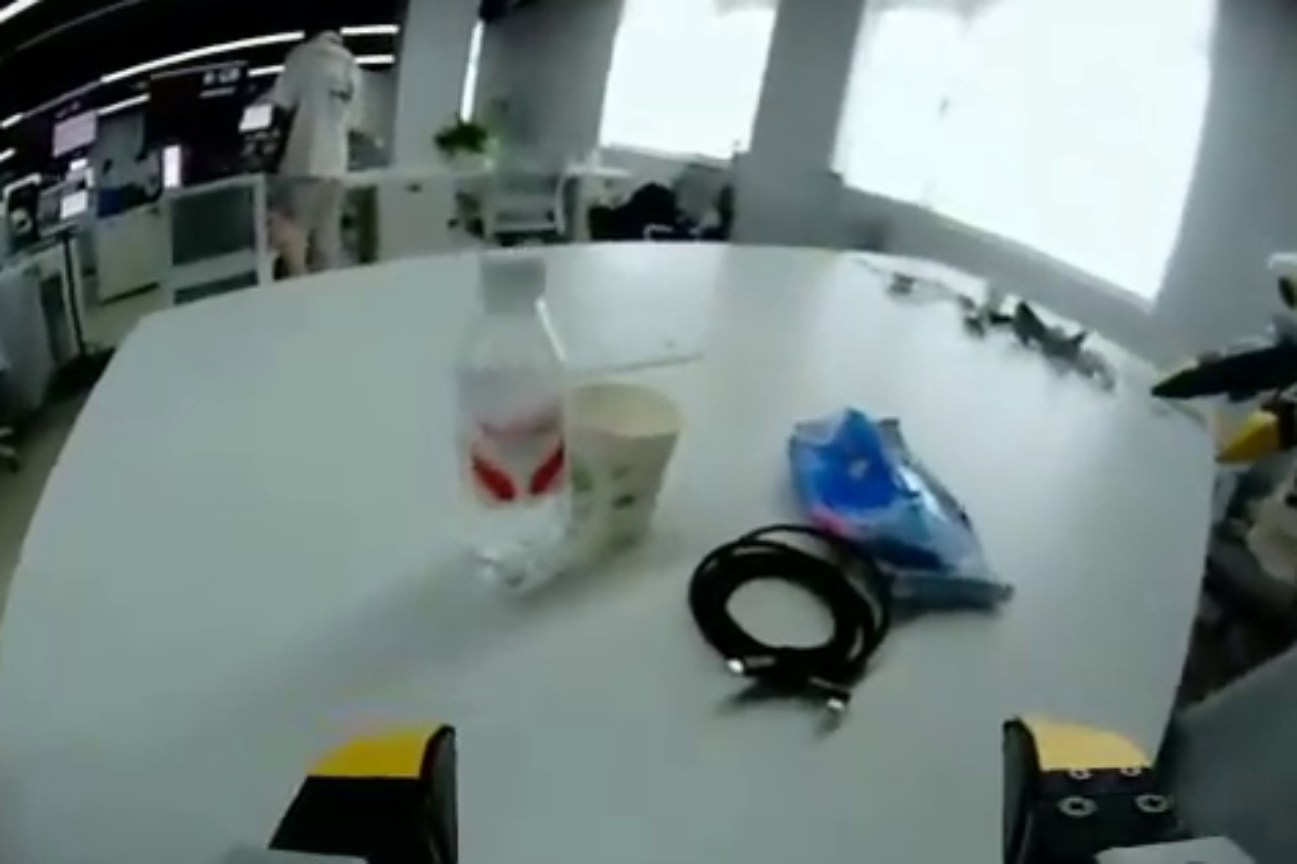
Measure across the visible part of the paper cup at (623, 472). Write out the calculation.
Physical size ≈ 9.9 cm
Edge pixels: (623, 385), (623, 547)
Apparent size = 547 - 385 = 162 px
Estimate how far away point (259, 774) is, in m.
0.175
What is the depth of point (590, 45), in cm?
364.8
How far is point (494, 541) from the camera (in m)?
0.285
